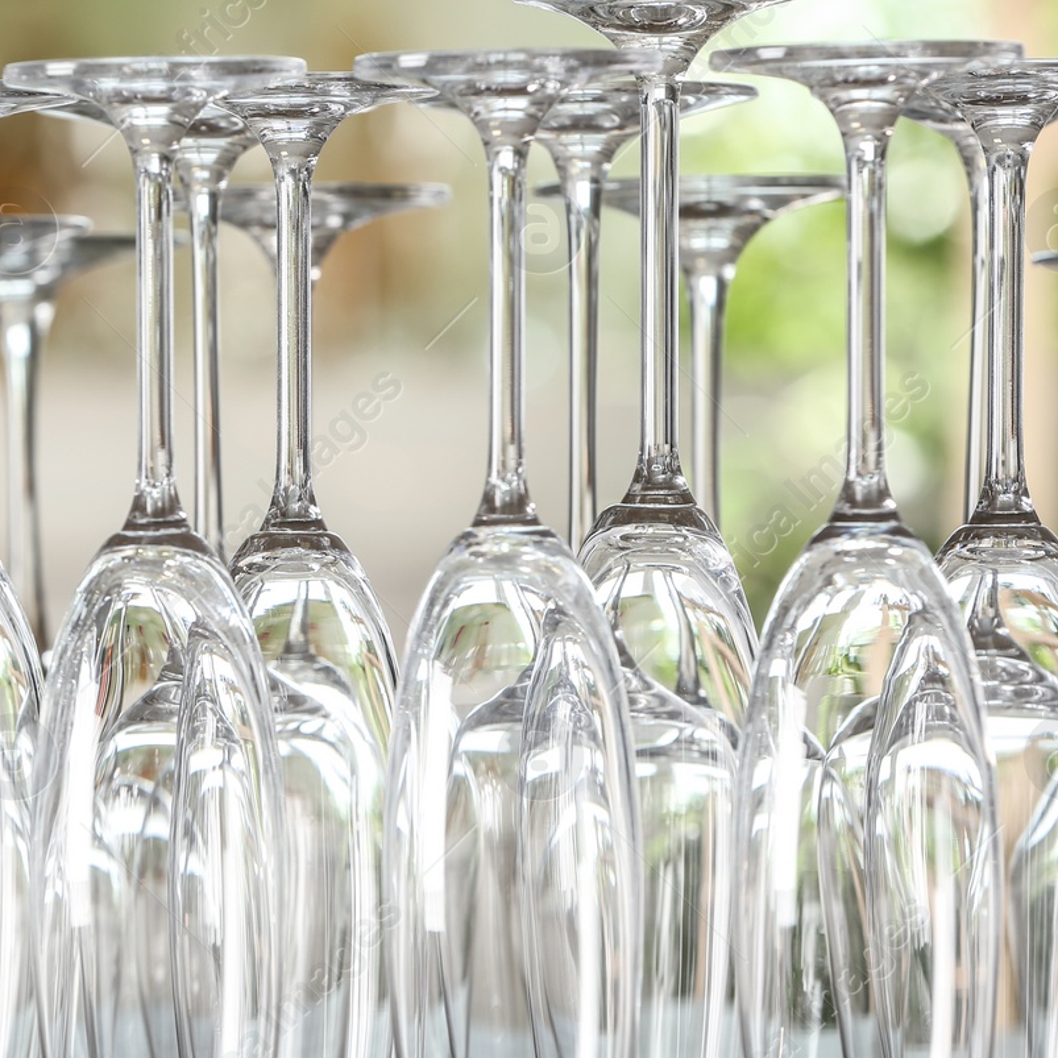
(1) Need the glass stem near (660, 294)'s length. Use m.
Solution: 0.082 metres
